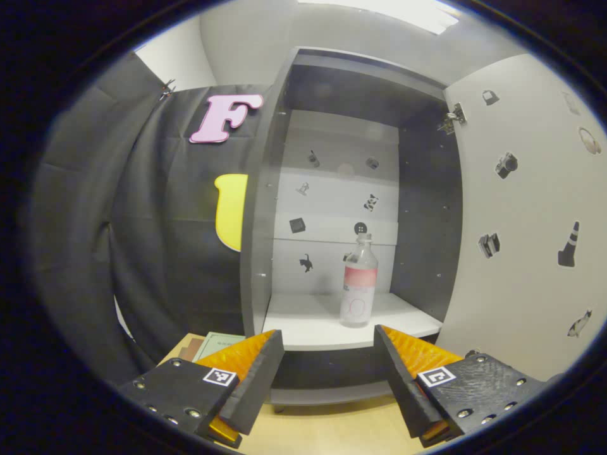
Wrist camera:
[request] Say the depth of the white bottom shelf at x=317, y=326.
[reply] 35.5 cm
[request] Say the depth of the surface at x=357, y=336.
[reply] 31.2 cm
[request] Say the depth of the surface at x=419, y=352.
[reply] 8.5 cm
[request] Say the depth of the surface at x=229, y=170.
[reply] 74.6 cm
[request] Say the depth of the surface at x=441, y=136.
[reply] 35.2 cm
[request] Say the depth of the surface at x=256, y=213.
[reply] 25.9 cm
